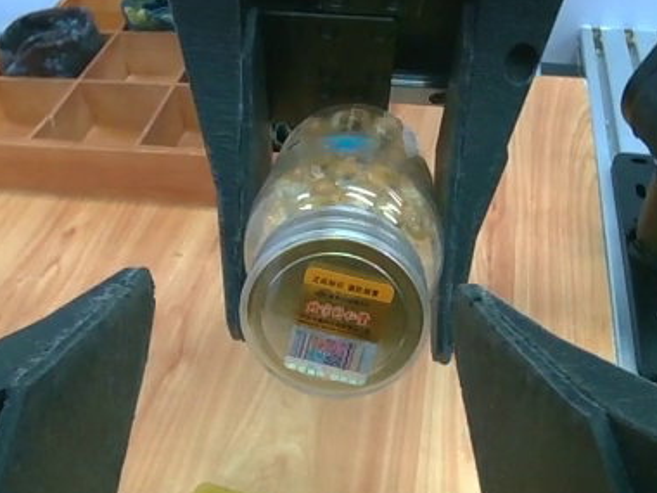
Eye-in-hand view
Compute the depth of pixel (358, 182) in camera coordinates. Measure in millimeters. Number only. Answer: 159
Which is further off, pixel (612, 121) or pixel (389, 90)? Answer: pixel (612, 121)
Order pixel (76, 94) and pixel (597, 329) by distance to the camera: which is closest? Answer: pixel (597, 329)
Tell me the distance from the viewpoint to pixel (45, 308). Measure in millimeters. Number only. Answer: 432
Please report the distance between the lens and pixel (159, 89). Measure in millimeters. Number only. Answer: 530
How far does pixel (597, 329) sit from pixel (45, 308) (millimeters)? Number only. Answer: 342
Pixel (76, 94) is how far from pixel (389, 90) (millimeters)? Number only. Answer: 408
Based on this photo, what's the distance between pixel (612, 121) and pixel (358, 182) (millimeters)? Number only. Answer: 461
